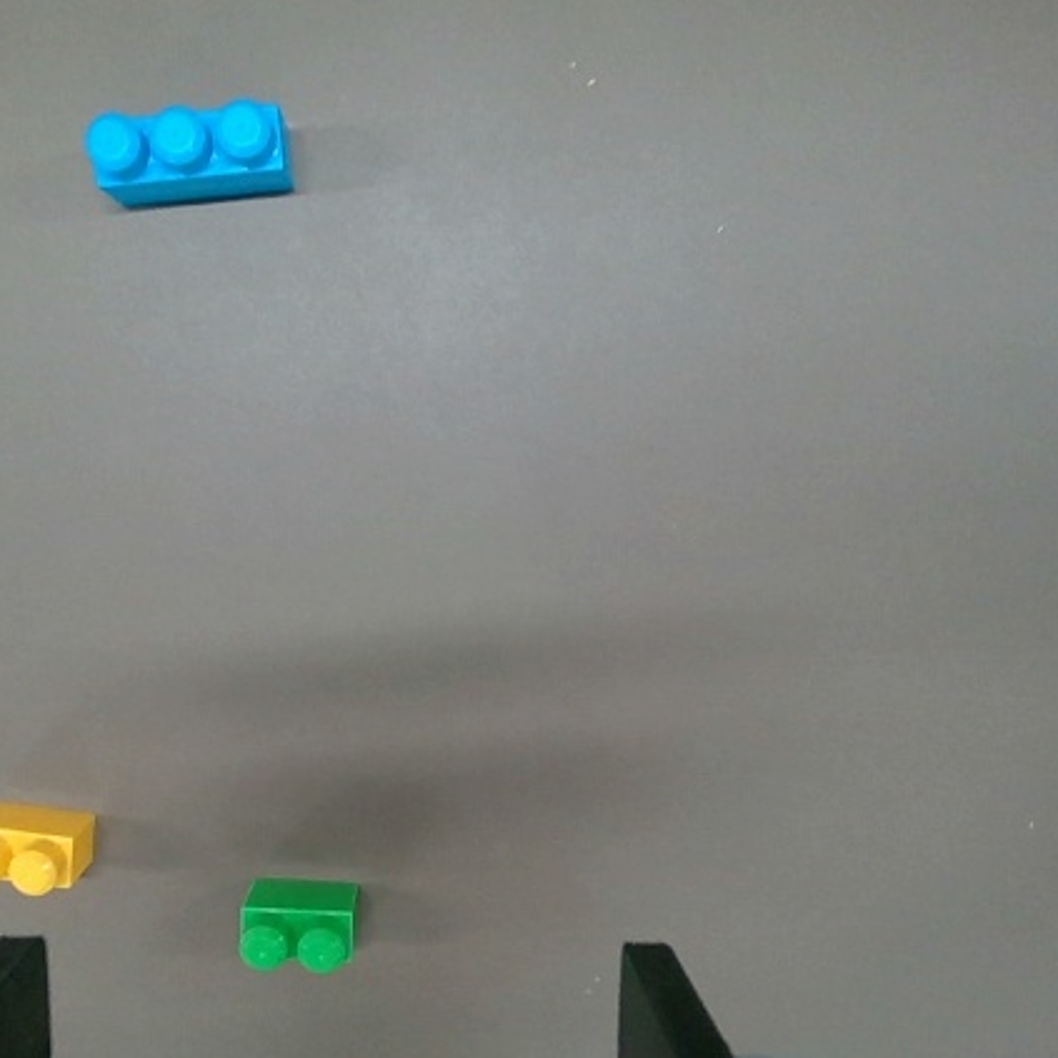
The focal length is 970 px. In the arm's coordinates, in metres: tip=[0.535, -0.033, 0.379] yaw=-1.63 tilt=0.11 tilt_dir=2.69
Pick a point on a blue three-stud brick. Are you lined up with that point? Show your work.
Blue three-stud brick: pixel (178, 153)
Going straight down, the gripper lands at: (410, 577)
Error right in the image ~ -0.107 m
Error up in the image ~ 0.216 m
Image right, in the arm's axes = (cos(yaw), sin(yaw)) = (cos(-1.63), sin(-1.63)) = (-0.059, -0.998)
Image up, in the arm's axes = (-sin(yaw), cos(yaw)) = (0.998, -0.059)
Move = error right * image right + error up * image up = -0.107 * (-0.059, -0.998) + 0.216 * (0.998, -0.059) = (0.222, 0.094) m
Goal = tip + move = (0.535, -0.033) + (0.222, 0.094) = (0.757, 0.061) m
Length of the move = sqrt(0.222**2 + 0.094**2) = 0.241 m
Lined up (within 0.02 m)? 0.241 >= 0.02, so no
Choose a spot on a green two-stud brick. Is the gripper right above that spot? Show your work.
Green two-stud brick: pixel (301, 921)
Going straight down, the gripper lands at: (410, 577)
Error right in the image ~ -0.062 m
Error up in the image ~ -0.186 m
Image right, in the arm's axes = (cos(yaw), sin(yaw)) = (cos(-1.63), sin(-1.63)) = (-0.059, -0.998)
Image up, in the arm's axes = (-sin(yaw), cos(yaw)) = (0.998, -0.059)
Move = error right * image right + error up * image up = -0.062 * (-0.059, -0.998) + (-0.186) * (0.998, -0.059) = (-0.182, 0.073) m
Goal = tip + move = (0.535, -0.033) + (-0.182, 0.073) = (0.353, 0.040) m
Length of the move = sqrt((-0.182)**2 + 0.073**2) = 0.196 m
Lined up (within 0.02 m)? 0.196 >= 0.02, so no
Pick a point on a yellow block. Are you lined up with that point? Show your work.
Yellow block: pixel (28, 846)
Going straight down, the gripper lands at: (410, 577)
Error right in the image ~ -0.211 m
Error up in the image ~ -0.140 m
Image right, in the arm's axes = (cos(yaw), sin(yaw)) = (cos(-1.63), sin(-1.63)) = (-0.059, -0.998)
Image up, in the arm's axes = (-sin(yaw), cos(yaw)) = (0.998, -0.059)
Move = error right * image right + error up * image up = -0.211 * (-0.059, -0.998) + (-0.140) * (0.998, -0.059) = (-0.127, 0.219) m
Goal = tip + move = (0.535, -0.033) + (-0.127, 0.219) = (0.408, 0.186) m
Length of the move = sqrt((-0.127)**2 + 0.219**2) = 0.253 m
Lined up (within 0.02 m)? 0.253 >= 0.02, so no
